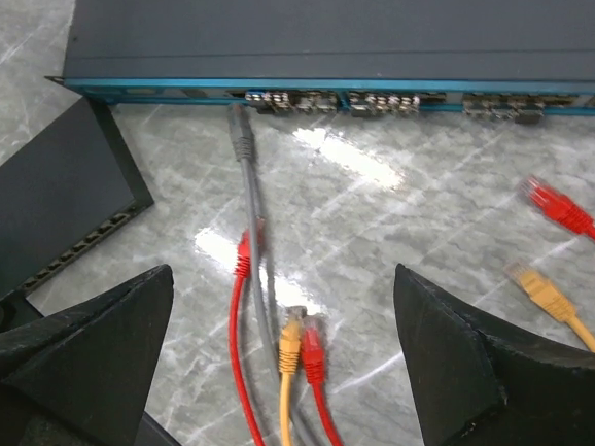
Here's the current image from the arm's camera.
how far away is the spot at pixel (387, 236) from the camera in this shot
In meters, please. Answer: about 0.266 meters
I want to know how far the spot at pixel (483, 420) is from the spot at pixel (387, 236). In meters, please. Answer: about 0.193 meters
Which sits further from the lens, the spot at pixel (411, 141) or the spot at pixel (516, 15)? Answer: the spot at pixel (411, 141)
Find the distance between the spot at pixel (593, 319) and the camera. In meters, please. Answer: about 0.229 meters
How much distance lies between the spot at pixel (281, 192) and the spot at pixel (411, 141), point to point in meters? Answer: about 0.095 meters
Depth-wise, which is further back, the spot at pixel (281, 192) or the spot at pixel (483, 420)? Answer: the spot at pixel (281, 192)
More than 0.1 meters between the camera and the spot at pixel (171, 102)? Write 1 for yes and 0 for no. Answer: 1
